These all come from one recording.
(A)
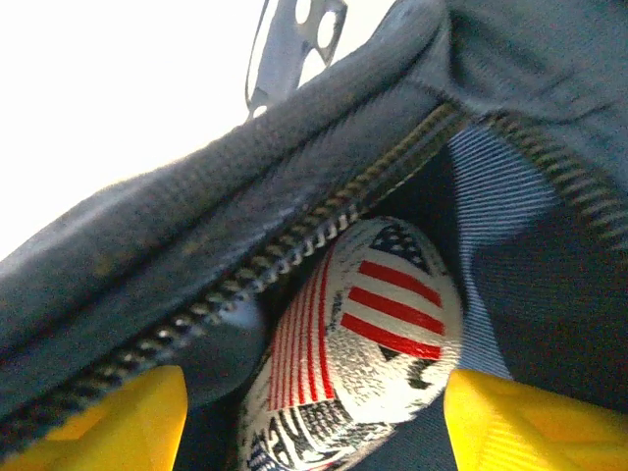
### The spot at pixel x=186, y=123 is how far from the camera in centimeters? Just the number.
54.2

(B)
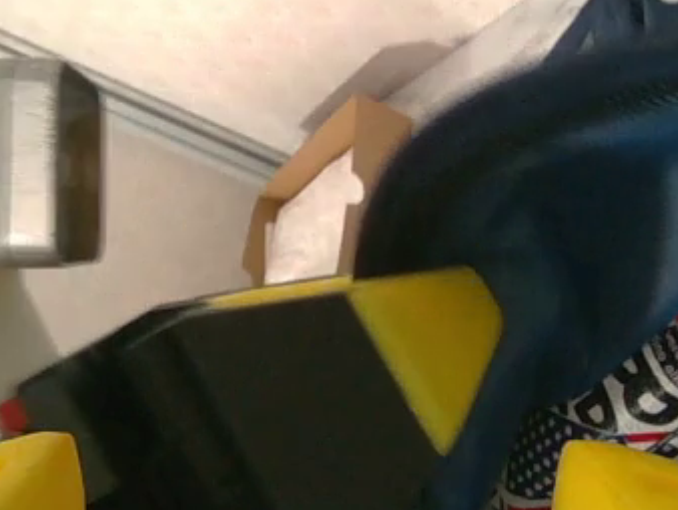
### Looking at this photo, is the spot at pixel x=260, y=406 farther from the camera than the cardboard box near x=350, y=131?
Nope.

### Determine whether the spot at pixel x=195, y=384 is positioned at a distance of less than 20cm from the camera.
Yep.

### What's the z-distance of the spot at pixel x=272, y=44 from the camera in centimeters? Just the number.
73.7

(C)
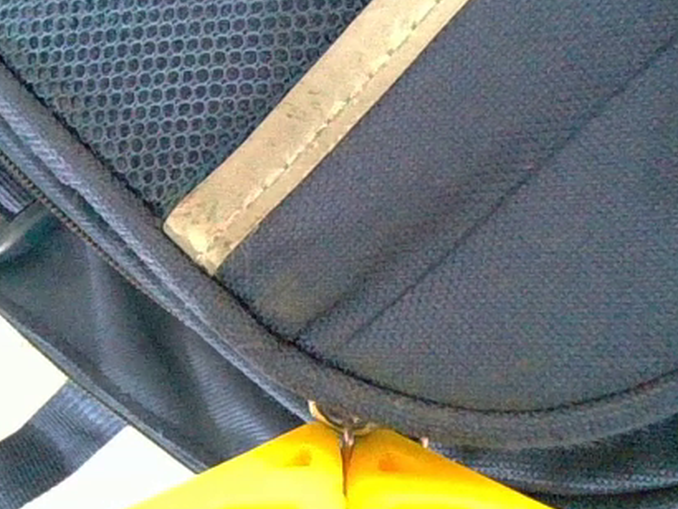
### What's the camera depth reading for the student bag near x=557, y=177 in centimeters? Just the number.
8.9

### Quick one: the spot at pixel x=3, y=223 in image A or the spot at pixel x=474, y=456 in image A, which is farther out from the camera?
spot at pixel x=3, y=223 in image A

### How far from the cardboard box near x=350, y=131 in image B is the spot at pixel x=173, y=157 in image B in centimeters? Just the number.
28.7

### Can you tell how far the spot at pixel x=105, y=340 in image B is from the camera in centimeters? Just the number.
15.4

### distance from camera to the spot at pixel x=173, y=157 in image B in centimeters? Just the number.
92.4

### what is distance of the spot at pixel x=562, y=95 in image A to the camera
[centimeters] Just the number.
8.7

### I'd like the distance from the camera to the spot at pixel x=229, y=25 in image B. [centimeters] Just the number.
71.9

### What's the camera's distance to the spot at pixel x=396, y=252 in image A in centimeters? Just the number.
11.0

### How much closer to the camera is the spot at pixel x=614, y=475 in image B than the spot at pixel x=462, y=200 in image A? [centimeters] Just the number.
2.8

